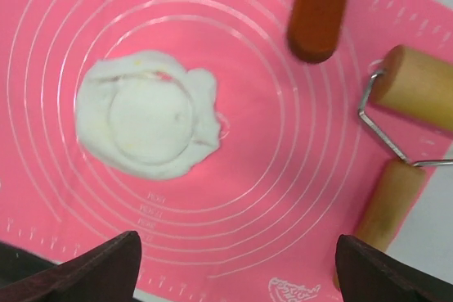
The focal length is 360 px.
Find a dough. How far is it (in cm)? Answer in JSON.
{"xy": [146, 122], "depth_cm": 26.1}
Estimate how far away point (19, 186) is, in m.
0.282
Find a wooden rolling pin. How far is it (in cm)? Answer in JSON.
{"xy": [426, 89], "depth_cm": 22.7}
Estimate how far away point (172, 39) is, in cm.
25.0
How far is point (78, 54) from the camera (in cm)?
25.2
